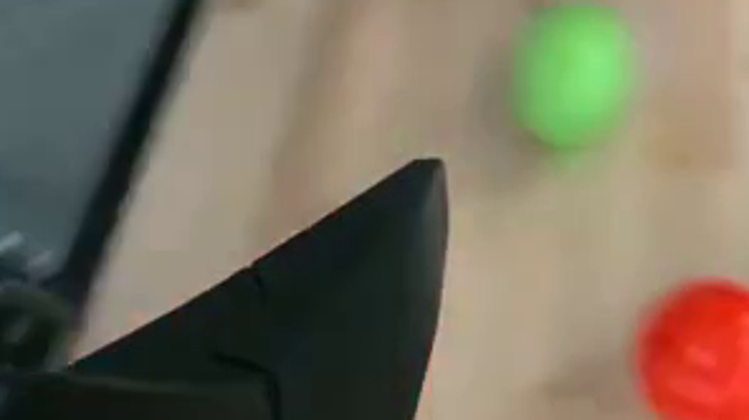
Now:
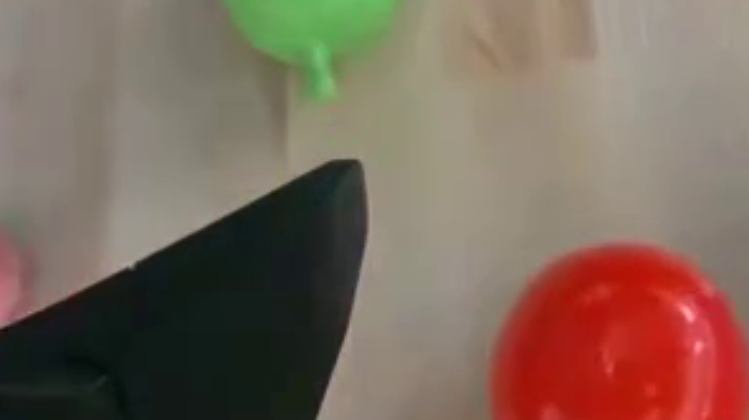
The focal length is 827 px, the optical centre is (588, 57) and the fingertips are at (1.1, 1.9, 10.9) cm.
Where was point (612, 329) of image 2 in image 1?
[708, 324]
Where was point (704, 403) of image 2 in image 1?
out of view
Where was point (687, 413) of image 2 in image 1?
[745, 381]
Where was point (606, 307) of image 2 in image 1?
[706, 311]
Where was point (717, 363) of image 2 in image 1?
out of view
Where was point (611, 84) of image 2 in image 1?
[742, 188]
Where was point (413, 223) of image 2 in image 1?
[602, 258]
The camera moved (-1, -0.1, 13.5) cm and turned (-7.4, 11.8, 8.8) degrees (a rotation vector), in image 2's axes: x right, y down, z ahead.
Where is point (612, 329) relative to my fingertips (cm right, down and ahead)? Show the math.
In image 1: (708, 324)
Lens distortion: small
Without the rotation = (708, 324) rotated by (7.4, -11.8, -8.8) degrees = (566, 200)
Parallax in y = 200 - 329 = -129 px
Pixels from centre = 200 - 57 = 143 px
Depth = (focal length · move down - pixels from centre · move ahead) / parallax = (827 · (-0.1) - 143 · 13.5) / (-129) = (-82.7 - 1930.5) / (-129) = -2013.2 / (-129) = 15.6 cm
Right of the camera = (x - centre x) · depth / focal length = (612 - 588) · 15.6 / 827 = 0.5 cm
Down from the camera = (y - centre y) · depth / focal length = (329 - 57) · 15.6 / 827 = 5.1 cm
Offset = (right, down, depth) - fingertips = (0.5, 5.1, 15.6) - (1.1, 1.9, 10.9) = (-0.6, 3.2, 4.7) cm
Between the fingers? no
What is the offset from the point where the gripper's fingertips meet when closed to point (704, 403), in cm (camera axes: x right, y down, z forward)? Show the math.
In image 1: out of view, so can't triangulate
Depth by eye ≈ 15.6 cm
Right of the camera = (x - centre x) · depth / focal length = (704 - 588) · 15.6 / 827 = 2.2 cm
Down from the camera = (y - centre y) · depth / focal length = (403 - 57) · 15.6 / 827 = 6.5 cm
Offset = (right, down, depth) - fingertips = (2.2, 6.5, 15.6) - (1.1, 1.9, 10.9) = (1.1, 4.6, 4.7) cm
Between the fingers? no
